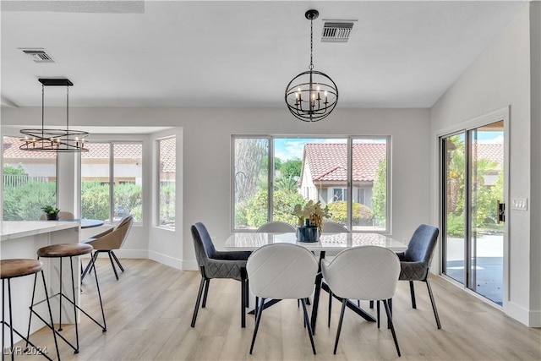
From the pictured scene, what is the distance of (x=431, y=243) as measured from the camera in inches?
116

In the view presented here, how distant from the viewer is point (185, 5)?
293cm

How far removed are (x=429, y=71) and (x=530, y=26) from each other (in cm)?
112

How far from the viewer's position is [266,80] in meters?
4.20

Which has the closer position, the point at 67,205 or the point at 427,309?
the point at 427,309

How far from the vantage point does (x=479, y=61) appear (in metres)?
3.74

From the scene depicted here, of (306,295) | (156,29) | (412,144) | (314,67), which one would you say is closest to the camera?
(306,295)

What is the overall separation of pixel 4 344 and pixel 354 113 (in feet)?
15.0

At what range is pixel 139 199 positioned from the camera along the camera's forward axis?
5.68m

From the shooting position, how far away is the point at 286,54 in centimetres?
367

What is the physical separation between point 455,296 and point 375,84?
2690mm

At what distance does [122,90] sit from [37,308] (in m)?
2.77

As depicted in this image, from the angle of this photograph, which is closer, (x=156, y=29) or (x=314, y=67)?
(x=156, y=29)

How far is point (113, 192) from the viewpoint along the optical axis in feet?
18.7

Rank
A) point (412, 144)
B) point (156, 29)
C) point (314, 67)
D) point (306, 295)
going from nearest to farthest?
1. point (306, 295)
2. point (156, 29)
3. point (314, 67)
4. point (412, 144)

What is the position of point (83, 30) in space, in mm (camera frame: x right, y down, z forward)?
(-1798, -1445, 3217)

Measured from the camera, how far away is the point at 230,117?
493 centimetres

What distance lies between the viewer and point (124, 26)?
3.18 m

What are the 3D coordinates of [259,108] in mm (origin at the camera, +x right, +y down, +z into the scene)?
(-155, -1056, 4926)

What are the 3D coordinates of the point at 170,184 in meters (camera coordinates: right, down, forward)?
(-1.60, 0.07, 5.36)

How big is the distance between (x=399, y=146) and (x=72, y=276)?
14.2 feet

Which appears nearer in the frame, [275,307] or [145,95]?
[275,307]

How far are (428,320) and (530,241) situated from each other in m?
1.15
